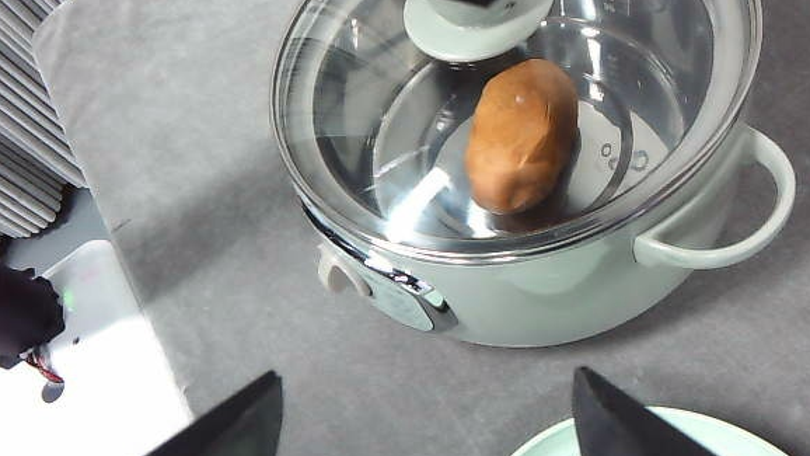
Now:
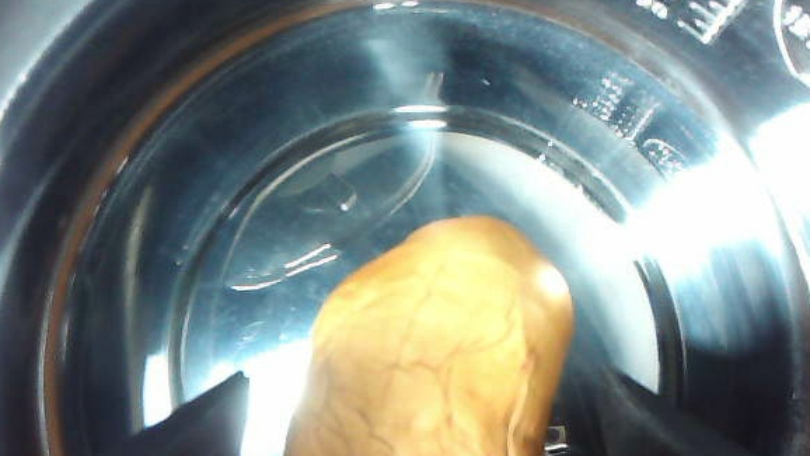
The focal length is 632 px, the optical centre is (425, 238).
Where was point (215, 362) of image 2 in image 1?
[436, 166]
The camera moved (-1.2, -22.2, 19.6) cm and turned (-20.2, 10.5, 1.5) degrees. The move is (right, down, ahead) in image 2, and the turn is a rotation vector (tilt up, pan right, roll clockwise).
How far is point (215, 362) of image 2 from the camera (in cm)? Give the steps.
Same point in image 1: (436, 166)
Lens distortion: small
With the camera's turn undone = (436, 166) rotated by (20.2, -10.5, -1.5) degrees = (307, -82)
Parallax in y = -82 - 362 = -444 px
Pixels from centre = -82 - 238 = -320 px
Depth = (focal length * move down - pixels from centre * move ahead) / parallax = (632 * (-22.2) - (-320) * 19.6) / (-444) = (-14030.4 - (-6272)) / (-444) = -7758.4 / (-444) = 17.5 cm
